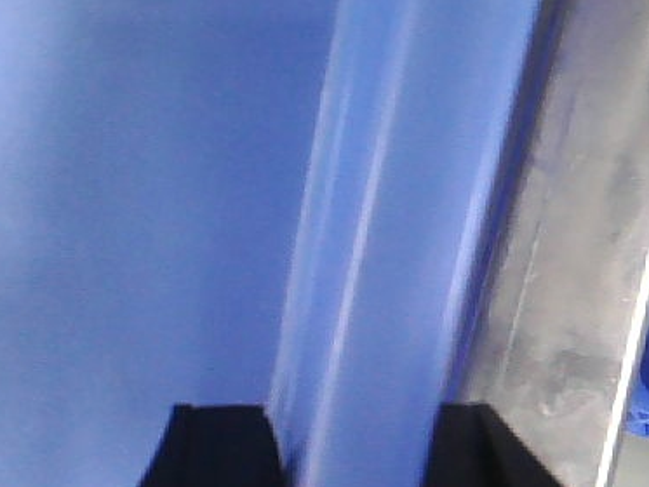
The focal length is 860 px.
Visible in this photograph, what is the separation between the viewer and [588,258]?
0.200 metres

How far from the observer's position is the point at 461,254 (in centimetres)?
9.8

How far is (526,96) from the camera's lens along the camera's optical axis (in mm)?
201

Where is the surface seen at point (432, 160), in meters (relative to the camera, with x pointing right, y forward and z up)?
(0.012, 0.095, 0.009)

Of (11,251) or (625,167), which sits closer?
(11,251)

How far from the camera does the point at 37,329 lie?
17.2cm

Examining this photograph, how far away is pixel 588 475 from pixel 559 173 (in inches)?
2.70

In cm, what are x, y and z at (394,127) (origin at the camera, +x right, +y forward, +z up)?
(0.8, 9.7, 1.3)

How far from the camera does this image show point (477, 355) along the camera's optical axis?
0.623ft

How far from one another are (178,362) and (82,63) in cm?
6.3

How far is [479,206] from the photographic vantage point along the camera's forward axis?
9.7 centimetres

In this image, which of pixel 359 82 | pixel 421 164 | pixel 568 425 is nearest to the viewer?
pixel 421 164

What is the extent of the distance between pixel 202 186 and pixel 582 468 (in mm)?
103

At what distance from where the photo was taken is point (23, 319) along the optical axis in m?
0.171

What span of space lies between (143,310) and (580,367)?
98 mm

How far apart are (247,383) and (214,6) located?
77mm

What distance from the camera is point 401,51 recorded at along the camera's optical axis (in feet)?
0.321

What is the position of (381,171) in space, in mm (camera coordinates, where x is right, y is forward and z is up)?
(7, 97, 8)

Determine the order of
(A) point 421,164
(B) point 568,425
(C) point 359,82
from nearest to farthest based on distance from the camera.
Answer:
(A) point 421,164 < (C) point 359,82 < (B) point 568,425

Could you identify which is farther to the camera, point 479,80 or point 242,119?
point 242,119

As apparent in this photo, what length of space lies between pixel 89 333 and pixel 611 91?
0.132 metres

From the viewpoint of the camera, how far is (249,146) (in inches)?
6.83

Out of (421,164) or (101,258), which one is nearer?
(421,164)
